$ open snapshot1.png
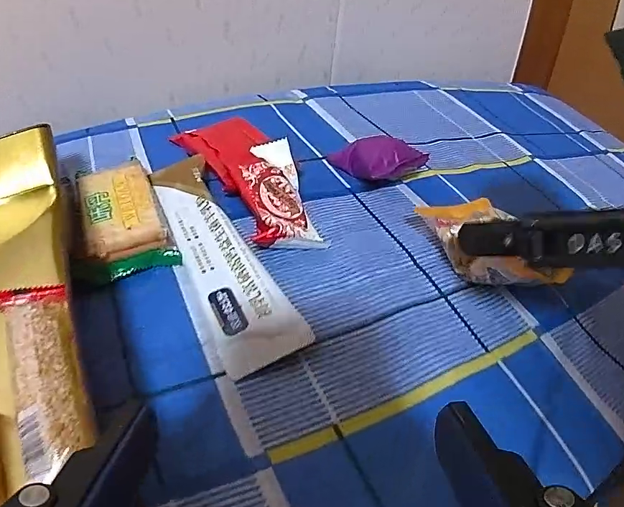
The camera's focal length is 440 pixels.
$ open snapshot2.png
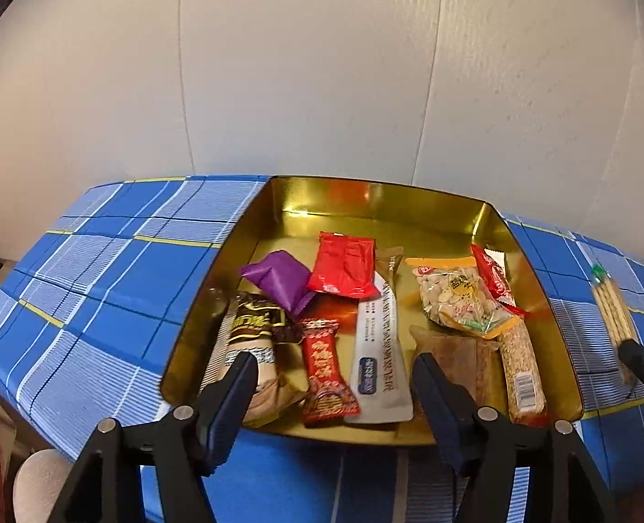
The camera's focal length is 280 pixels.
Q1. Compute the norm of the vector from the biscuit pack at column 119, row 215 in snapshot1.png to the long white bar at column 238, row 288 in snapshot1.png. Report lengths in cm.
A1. 9.2cm

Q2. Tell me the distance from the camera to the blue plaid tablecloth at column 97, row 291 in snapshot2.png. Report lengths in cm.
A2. 24.7cm

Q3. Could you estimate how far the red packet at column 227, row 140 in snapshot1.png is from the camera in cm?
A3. 32.9cm

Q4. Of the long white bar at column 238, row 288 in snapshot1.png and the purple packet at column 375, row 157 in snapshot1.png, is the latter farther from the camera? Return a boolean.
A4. true

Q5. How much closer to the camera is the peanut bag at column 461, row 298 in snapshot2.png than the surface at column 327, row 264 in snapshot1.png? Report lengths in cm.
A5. 5.0cm

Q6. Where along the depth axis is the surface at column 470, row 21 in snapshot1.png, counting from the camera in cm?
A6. 55.1cm

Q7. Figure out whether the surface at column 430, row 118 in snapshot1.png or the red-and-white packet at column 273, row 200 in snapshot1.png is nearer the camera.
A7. the red-and-white packet at column 273, row 200 in snapshot1.png

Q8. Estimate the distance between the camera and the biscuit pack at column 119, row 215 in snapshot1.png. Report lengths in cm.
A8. 24.8cm

